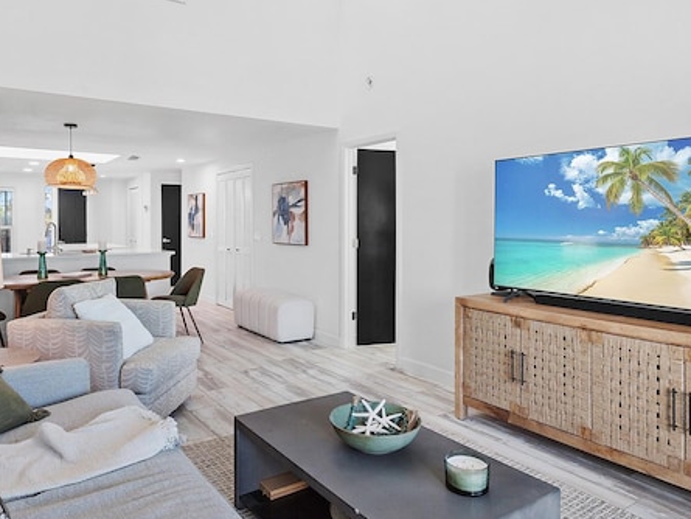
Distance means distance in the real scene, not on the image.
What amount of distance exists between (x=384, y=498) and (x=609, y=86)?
2713 millimetres

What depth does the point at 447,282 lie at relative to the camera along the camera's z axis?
4303mm

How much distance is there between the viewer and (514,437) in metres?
3.35

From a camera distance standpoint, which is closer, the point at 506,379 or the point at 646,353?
the point at 646,353

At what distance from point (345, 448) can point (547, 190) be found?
199cm

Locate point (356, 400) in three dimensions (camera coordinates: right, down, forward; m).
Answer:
(0.04, 0.59, 2.35)

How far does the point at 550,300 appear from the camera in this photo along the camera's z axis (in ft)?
10.7

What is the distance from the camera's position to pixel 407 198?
4.62 meters

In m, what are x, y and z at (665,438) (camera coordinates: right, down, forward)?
(1.44, 0.80, 2.64)

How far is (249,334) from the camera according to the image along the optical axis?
612 cm

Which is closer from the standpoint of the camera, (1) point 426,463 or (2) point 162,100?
(1) point 426,463

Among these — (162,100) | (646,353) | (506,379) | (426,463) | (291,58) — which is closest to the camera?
(426,463)

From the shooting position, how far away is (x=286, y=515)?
2228 millimetres

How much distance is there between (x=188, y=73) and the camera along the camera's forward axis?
4295 mm

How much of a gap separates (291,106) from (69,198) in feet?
29.7

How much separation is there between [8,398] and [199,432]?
1324 mm

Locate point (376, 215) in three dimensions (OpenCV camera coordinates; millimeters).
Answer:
(308, -458, 5586)

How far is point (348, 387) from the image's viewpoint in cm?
428

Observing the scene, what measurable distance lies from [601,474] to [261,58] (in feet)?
12.9

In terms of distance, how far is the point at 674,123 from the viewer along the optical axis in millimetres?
2982

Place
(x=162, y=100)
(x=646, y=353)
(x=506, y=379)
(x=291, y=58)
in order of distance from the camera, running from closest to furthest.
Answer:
1. (x=646, y=353)
2. (x=506, y=379)
3. (x=162, y=100)
4. (x=291, y=58)

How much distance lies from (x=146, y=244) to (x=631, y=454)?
9488 mm

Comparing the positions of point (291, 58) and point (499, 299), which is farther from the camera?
point (291, 58)
